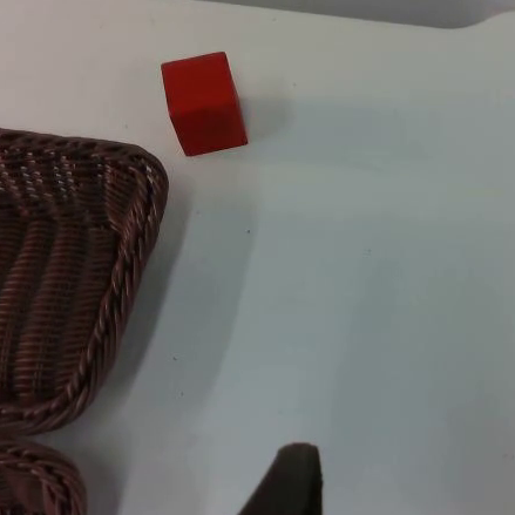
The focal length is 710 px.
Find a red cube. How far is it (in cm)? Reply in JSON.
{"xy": [201, 89], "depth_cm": 51.4}
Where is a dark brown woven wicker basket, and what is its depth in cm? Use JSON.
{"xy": [69, 207], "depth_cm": 50.2}
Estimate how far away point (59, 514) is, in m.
0.369
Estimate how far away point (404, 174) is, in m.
0.534
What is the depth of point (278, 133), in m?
0.557
